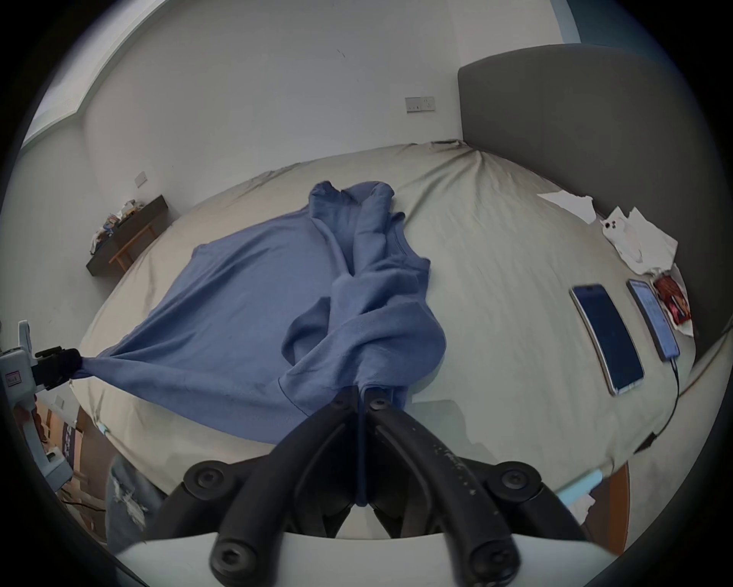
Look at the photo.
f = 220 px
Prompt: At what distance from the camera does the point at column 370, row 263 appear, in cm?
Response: The point at column 370, row 263 sits about 27 centimeters away.

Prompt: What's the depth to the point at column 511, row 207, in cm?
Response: Depth: 38 centimeters.

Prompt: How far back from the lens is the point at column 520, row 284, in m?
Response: Roughly 0.24 meters.

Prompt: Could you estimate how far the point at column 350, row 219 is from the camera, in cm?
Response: Estimated at 38 centimeters.

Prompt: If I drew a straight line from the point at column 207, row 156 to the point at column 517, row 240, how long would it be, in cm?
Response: Around 175 centimeters.

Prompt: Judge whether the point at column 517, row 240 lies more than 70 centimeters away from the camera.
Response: No

